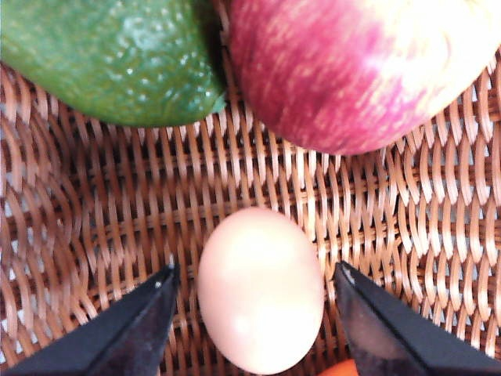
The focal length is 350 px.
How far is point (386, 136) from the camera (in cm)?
9.4
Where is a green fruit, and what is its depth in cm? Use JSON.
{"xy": [109, 58], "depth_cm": 8.8}
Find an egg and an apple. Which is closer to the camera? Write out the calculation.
Egg: pixel (261, 288), depth ~ 11.0 cm
Apple: pixel (360, 70), depth ~ 7.6 cm
Depths: 7.6 < 11.0
Closer: apple
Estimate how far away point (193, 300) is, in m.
0.147
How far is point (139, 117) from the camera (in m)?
0.103
